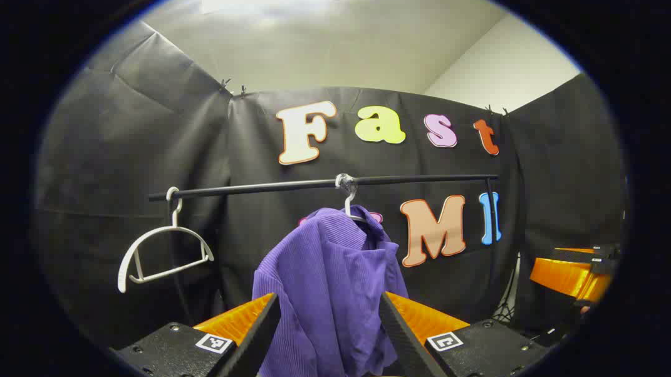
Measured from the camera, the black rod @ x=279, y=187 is 34 cm away.
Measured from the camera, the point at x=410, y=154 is 80 cm away.
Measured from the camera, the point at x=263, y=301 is 12 cm away.
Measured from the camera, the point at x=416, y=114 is 88 cm away.
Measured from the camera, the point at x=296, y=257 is 23 cm away.
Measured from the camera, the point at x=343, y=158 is 77 cm away.
